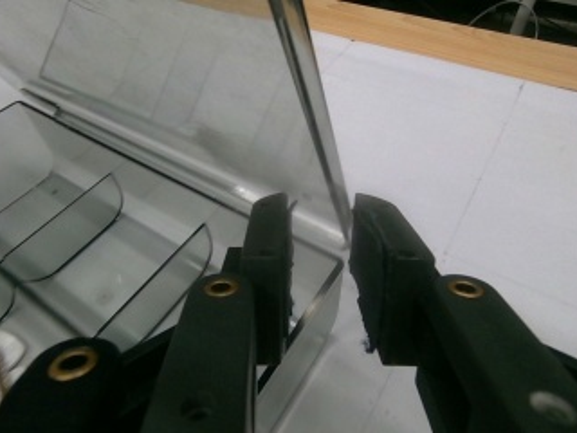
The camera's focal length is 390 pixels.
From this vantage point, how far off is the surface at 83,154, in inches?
around 7.2in

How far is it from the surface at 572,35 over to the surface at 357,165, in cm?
around 170.0cm

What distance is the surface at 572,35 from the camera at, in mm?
around 1423mm

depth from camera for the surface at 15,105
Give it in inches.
around 7.3in

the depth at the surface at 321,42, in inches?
around 11.4in

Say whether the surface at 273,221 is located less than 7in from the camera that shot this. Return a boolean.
true

